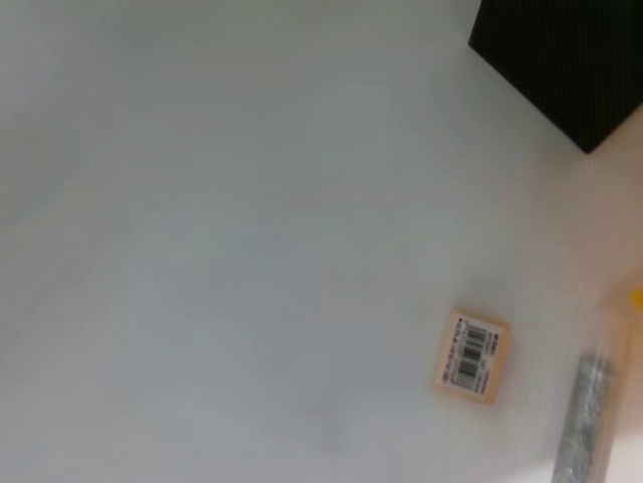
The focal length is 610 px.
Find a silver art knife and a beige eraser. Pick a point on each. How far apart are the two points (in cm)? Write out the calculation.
Silver art knife: at (583, 422), depth ~ 22.7 cm
Beige eraser: at (469, 357), depth ~ 23.0 cm
Gap in the image plane ~ 4.7 cm
Depth gap = 23.0 - 22.7 = 0.3 cm
Distance = sqrt(gap in the image plane**2 + depth gap**2) = sqrt(4.7**2 + 0.3**2) = 4.7 cm
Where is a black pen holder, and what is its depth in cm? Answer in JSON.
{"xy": [563, 59], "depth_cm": 22.3}
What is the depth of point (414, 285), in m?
0.246
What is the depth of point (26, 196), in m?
0.263
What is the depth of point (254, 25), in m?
0.278
